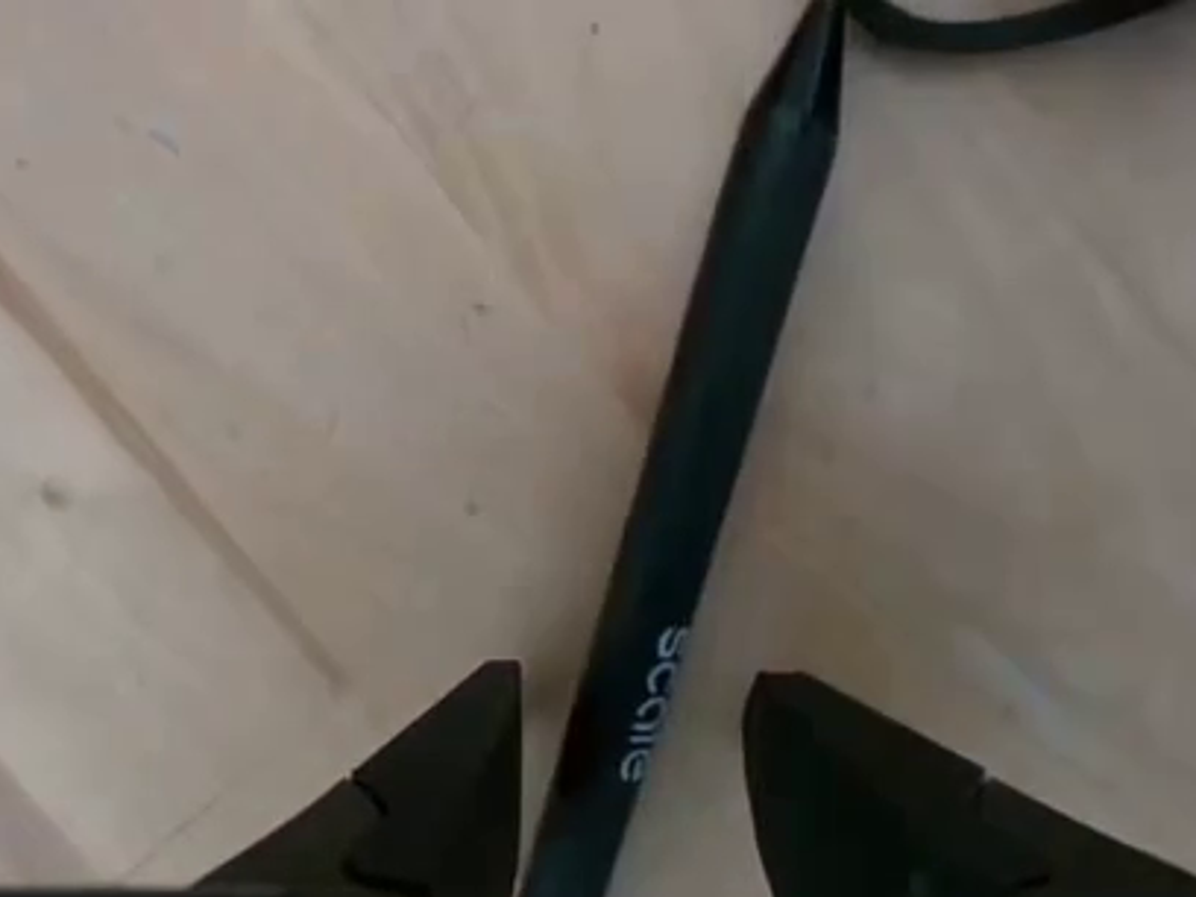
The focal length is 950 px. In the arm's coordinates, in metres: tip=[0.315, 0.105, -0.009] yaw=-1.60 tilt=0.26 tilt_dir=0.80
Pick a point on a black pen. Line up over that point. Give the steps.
Black pen: at (707, 473)
Spot straight below the gripper: (633, 692)
Offset right in the image: about 0.007 m
Offset up in the image: about 0.026 m
Image right, in the arm's axes = (cos(yaw), sin(yaw)) = (cos(-1.60), sin(-1.60)) = (-0.029, -1.000)
Image up, in the arm's axes = (-sin(yaw), cos(yaw)) = (1.000, -0.029)
Move = offset right * image right + offset up * image up = 0.007 * (-0.029, -1.000) + 0.026 * (1.000, -0.029) = (0.026, -0.008) m
New position = tip + move = (0.315, 0.105) + (0.026, -0.008) = (0.341, 0.097) m
Distance to move = sqrt(0.026^2 + (-0.008)^2) = 0.027 m
Lined up to begin with (within 0.02 m)? 0.027 >= 0.02, so no
